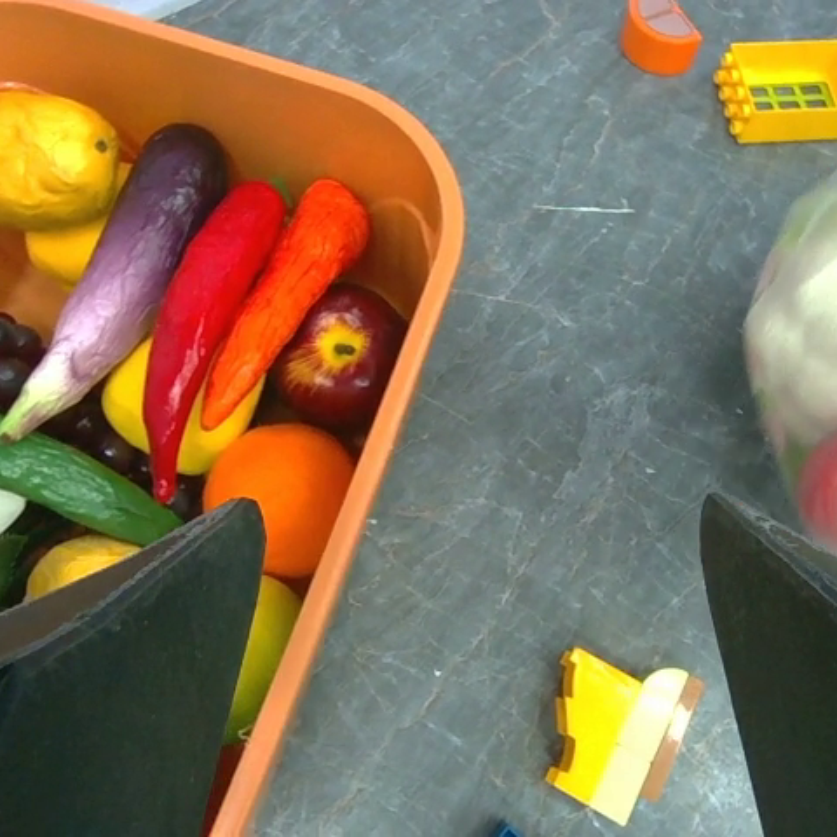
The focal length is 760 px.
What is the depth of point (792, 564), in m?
0.10
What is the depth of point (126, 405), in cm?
34.7
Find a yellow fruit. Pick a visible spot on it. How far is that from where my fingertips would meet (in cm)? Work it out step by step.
Where the fingertips would meet: pixel (480, 515), depth ~ 14.9 cm
Yellow fruit: pixel (28, 147), depth ~ 32.7 cm
Forward = object depth - fingertip depth = 32.7 - 14.9 = 17.8 cm
Right of the fingertips ~ -20.0 cm
Down from the fingertips ~ -13.8 cm
Distance = sqrt(forward**2 + right**2 + down**2) = sqrt(17.8**2 + (-20.0)**2 + (-13.8)**2) = 30.1 cm
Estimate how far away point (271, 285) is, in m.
0.34
